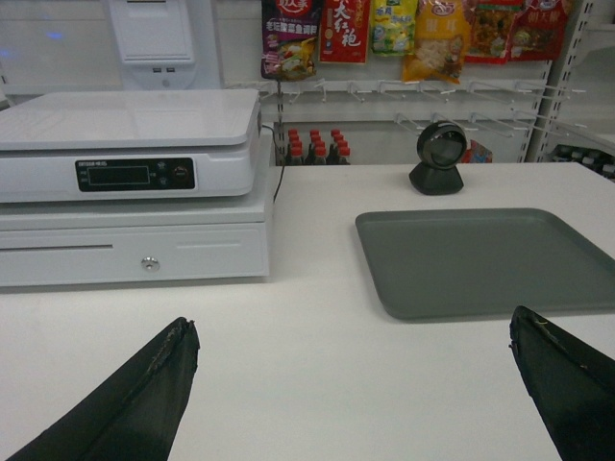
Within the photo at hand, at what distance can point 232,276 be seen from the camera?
507mm

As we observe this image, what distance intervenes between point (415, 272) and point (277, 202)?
0.316 metres

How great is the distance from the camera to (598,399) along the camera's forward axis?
0.241ft

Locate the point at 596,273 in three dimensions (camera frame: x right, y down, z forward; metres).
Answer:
(0.392, 0.050, 0.535)

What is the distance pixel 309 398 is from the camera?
1.207ft

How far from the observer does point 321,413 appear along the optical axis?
0.353 meters

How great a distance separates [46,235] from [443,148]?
0.653 m

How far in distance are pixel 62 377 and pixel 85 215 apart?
18.1 cm

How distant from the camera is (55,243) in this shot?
0.465 m

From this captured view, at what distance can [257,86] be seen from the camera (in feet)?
4.065

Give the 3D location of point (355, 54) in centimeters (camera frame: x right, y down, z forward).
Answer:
(12.1, -56.3, 118.2)

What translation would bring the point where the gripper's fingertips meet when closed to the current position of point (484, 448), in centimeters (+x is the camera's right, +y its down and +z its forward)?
(13.4, 15.5, 22.3)

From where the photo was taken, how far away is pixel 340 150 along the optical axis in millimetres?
1108

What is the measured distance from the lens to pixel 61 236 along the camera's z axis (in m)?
0.461

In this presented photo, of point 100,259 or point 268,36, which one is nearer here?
point 100,259

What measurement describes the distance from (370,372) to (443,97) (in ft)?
3.772

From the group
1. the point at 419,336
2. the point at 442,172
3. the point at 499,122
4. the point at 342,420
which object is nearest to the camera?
the point at 342,420

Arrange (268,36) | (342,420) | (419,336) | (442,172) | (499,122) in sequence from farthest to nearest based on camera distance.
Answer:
(499,122)
(268,36)
(442,172)
(419,336)
(342,420)

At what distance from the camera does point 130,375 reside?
0.076 metres

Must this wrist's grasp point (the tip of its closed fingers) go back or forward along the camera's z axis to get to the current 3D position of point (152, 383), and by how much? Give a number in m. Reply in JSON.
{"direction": "back", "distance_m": 0.024}

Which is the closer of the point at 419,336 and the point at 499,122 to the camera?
the point at 419,336

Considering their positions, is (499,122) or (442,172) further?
(499,122)

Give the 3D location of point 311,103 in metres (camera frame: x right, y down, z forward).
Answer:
(-0.013, -0.447, 1.283)

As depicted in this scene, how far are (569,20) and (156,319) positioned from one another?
148.1cm

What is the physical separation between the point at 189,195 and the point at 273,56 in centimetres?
88.3

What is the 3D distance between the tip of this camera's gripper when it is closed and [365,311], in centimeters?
38.1

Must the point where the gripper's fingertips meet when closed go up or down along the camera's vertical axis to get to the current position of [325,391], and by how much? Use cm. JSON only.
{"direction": "down", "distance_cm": 12.6}
